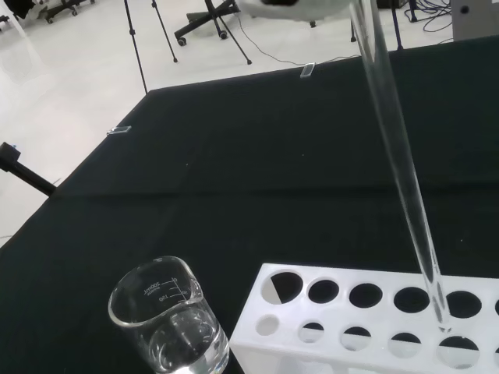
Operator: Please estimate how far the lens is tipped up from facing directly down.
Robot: 56 degrees.
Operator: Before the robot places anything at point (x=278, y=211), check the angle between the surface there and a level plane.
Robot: 0 degrees.
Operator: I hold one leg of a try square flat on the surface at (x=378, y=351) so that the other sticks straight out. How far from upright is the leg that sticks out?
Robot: 3 degrees.
